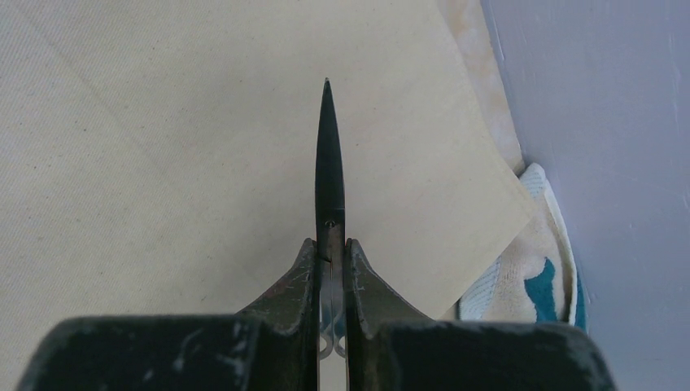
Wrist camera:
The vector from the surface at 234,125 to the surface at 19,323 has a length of 10.0 cm.
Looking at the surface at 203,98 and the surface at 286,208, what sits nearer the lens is the surface at 203,98.
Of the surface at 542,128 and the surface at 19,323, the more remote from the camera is the surface at 542,128.
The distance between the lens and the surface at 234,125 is 14.5 cm.
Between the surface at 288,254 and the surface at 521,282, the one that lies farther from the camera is the surface at 521,282.
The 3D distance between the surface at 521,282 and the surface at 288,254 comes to 15.9 cm.
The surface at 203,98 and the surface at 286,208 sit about 5.7 cm from each other.
